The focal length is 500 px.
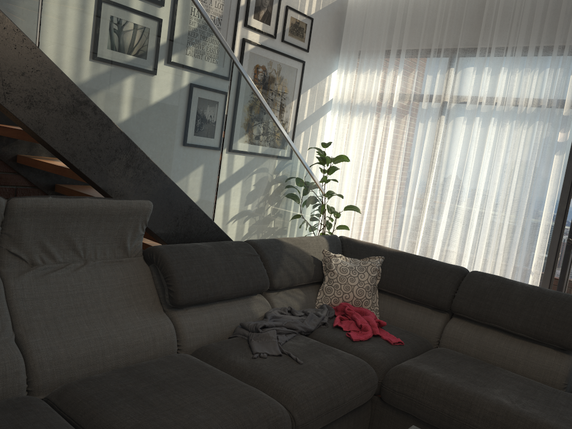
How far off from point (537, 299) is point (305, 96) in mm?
3173

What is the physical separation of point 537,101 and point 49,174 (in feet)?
12.5

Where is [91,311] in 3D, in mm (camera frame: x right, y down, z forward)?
(-793, 395, 2017)

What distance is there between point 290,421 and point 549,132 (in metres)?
3.34

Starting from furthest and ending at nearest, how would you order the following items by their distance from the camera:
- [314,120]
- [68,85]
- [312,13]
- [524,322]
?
[314,120] > [312,13] > [524,322] > [68,85]

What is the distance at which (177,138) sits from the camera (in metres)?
2.58

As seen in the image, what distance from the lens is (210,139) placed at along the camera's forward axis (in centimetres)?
275

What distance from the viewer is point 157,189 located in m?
2.49

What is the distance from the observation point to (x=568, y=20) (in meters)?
4.01

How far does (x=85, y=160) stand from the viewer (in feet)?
7.14

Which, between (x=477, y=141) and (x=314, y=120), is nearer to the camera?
(x=477, y=141)

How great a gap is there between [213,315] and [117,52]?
1.30m

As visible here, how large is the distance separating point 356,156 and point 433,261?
7.31 feet

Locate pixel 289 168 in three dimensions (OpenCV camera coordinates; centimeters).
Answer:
(2, -30, 330)

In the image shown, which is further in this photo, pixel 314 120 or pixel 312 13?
pixel 314 120

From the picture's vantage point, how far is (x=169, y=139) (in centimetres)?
254

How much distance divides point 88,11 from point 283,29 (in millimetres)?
2810

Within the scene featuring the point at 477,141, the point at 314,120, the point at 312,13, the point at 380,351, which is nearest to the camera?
the point at 380,351

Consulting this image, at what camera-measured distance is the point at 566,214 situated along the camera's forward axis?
4.14 meters

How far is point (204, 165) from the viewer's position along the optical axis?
108 inches

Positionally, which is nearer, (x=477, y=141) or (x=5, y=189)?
(x=5, y=189)

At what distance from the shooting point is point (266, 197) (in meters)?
3.19

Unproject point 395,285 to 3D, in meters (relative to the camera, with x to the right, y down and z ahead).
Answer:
(0.67, 0.44, 3.04)
